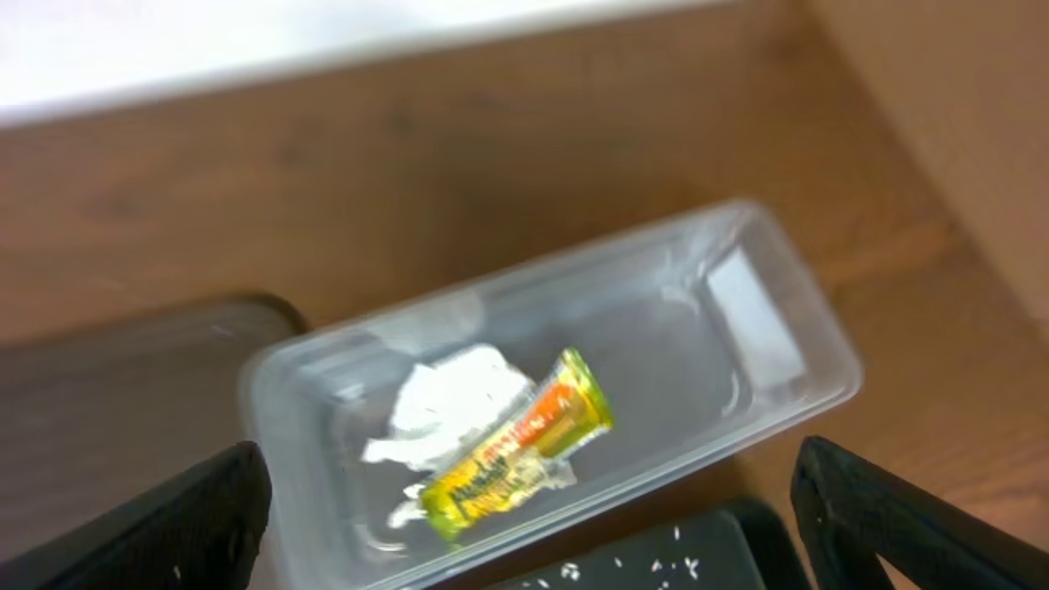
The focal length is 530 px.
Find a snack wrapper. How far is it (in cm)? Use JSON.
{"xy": [515, 466], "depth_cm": 32.6}
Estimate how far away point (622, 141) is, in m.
0.463
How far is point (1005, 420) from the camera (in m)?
0.400
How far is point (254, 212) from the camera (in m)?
0.412
